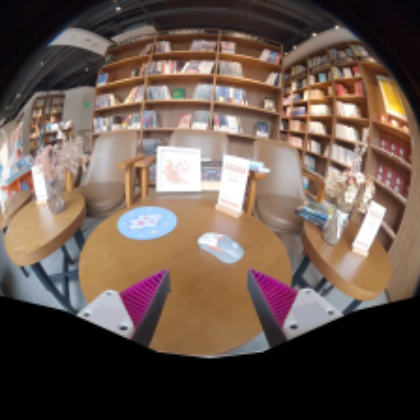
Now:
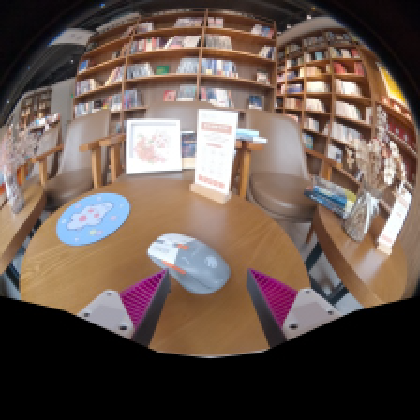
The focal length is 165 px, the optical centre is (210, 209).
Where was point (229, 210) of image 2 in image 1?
[241, 223]
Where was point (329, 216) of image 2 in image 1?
[311, 228]
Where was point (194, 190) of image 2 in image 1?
[217, 208]
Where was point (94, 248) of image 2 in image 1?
[158, 241]
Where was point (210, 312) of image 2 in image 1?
[234, 272]
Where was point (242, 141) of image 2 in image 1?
[250, 171]
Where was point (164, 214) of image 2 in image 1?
[200, 223]
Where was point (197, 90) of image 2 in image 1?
[211, 117]
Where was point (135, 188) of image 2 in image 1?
[175, 205]
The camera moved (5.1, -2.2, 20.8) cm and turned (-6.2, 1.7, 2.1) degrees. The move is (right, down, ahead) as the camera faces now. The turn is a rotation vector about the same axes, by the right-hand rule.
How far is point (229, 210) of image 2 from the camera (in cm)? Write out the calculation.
Same point in image 1: (241, 223)
Lens distortion: small
Corrected for the turn = (241, 223) rotated by (6.2, -1.7, -2.1) degrees = (236, 204)
Parallax in x = 236 - 229 = 7 px, too small to triangulate
Depth by eye ~ 37.3 cm
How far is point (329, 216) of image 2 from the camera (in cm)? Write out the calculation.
Same point in image 1: (311, 228)
Lens distortion: too large to triangulate
Depth by eye ~ 39.9 cm
